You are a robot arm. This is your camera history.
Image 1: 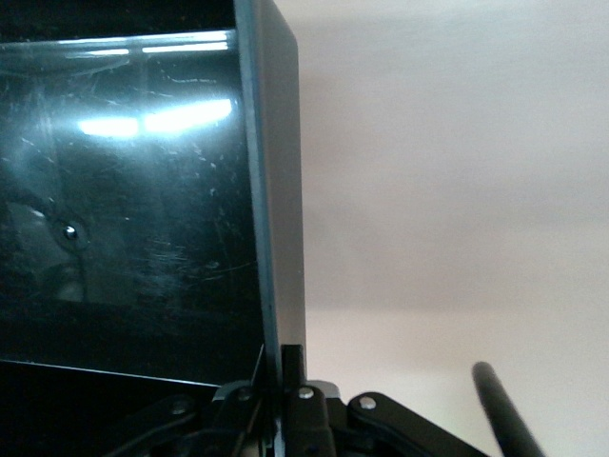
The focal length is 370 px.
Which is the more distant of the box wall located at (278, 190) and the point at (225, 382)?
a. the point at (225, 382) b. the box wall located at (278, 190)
a

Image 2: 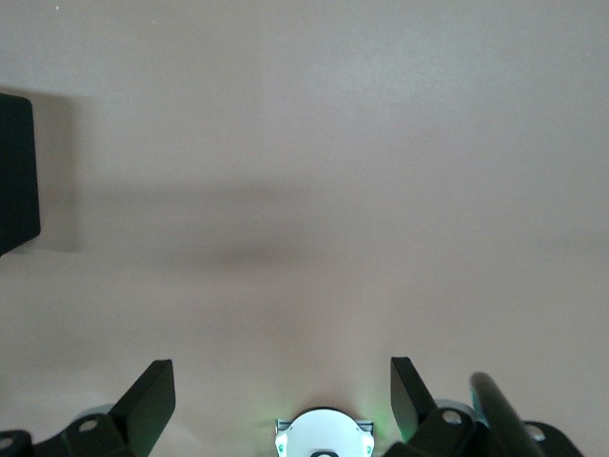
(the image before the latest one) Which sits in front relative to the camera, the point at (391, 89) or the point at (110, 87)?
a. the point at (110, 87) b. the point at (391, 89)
a

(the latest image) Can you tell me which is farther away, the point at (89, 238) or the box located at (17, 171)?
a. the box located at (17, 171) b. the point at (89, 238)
b

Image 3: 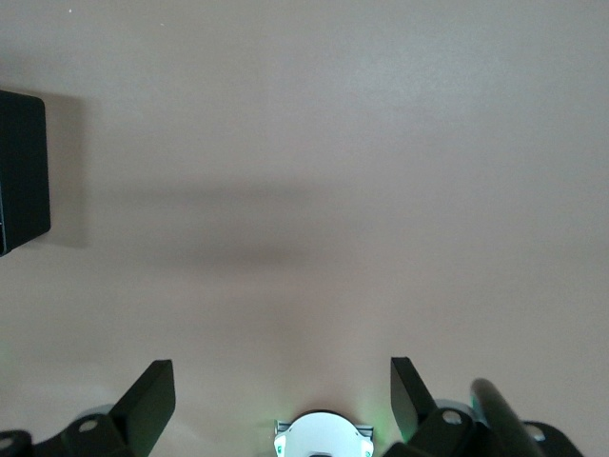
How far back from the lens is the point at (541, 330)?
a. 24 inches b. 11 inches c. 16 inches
a

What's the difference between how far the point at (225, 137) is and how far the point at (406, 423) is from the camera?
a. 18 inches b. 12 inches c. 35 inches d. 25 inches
a

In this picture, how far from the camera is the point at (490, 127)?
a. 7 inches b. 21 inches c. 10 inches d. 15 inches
b

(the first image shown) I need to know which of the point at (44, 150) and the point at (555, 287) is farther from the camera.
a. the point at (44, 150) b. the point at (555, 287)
b

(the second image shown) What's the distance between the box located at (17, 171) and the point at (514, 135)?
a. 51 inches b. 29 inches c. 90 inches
b

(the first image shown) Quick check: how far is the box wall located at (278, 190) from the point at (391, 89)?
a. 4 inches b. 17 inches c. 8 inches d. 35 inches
c

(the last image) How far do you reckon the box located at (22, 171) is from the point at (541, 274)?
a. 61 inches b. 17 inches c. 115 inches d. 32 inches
d

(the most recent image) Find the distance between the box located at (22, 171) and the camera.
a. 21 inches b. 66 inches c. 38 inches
a

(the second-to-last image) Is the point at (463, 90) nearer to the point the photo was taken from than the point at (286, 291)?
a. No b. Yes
b

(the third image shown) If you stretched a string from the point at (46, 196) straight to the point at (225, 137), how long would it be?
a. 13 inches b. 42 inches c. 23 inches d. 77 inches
a

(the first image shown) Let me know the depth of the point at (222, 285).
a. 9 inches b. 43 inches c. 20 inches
a

